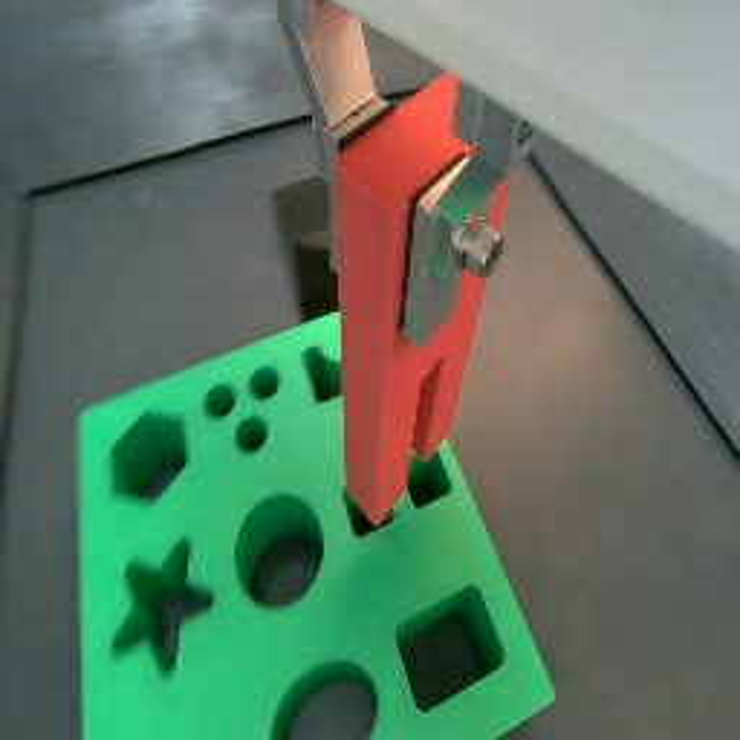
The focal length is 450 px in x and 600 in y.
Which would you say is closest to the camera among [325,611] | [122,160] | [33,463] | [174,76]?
[325,611]

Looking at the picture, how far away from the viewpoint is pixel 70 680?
279 mm

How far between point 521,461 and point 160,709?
26.3 cm

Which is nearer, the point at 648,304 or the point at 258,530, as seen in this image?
the point at 258,530

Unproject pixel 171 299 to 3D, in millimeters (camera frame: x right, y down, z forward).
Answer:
(-175, -52, 418)

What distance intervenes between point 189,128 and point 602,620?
546 millimetres

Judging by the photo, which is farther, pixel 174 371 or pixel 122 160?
pixel 122 160

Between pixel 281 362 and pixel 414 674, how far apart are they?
17.7 centimetres

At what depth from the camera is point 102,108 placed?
55.4 cm

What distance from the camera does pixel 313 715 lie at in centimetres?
26.8

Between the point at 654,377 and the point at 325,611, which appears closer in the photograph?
the point at 325,611

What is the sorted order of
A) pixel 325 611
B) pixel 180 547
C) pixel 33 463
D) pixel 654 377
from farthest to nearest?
pixel 654 377 → pixel 33 463 → pixel 180 547 → pixel 325 611

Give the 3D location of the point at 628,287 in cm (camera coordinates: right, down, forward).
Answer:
(24.3, -5.9, 40.9)

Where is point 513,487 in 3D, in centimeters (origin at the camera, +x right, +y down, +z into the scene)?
(11.2, 6.3, 33.4)

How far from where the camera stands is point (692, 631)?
0.29 metres

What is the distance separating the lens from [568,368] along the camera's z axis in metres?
0.38

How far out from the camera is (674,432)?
0.35 m

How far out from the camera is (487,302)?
1.352ft

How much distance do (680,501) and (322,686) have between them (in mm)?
271

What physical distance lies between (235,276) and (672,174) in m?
0.40

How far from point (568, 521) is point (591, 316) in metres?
0.15

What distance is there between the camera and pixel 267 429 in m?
0.30

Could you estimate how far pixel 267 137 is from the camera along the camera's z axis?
524mm
